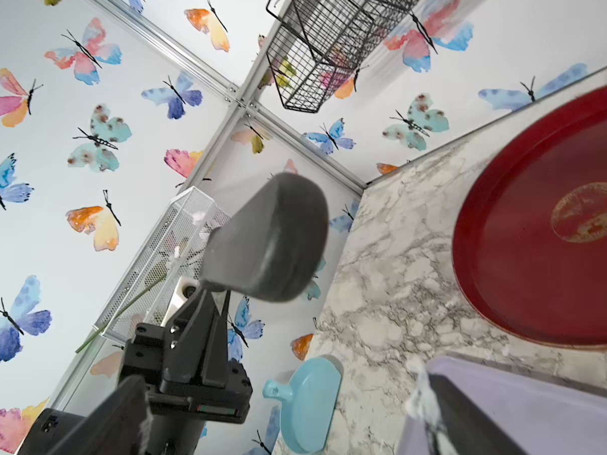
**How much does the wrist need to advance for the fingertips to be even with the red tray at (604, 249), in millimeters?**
Looks like 222 millimeters.

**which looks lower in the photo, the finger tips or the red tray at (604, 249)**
The finger tips are lower in the photo.

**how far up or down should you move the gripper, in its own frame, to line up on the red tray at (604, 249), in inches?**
Go 3.8 inches down.

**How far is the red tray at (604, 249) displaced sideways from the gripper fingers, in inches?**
Should be 12.7 inches to the right.

